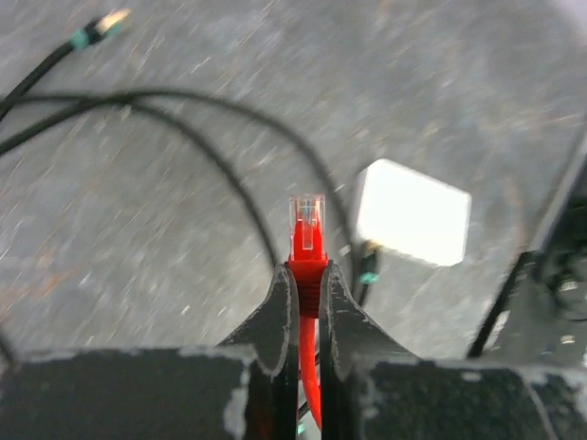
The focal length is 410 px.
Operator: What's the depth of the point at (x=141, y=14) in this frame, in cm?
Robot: 33.3 cm
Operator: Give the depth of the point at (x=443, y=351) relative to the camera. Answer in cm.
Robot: 35.9 cm
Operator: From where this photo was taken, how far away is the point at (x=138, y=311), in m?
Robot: 0.289 m
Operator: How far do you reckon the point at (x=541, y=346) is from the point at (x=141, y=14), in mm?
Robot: 470 mm
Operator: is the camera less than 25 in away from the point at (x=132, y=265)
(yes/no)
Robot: yes
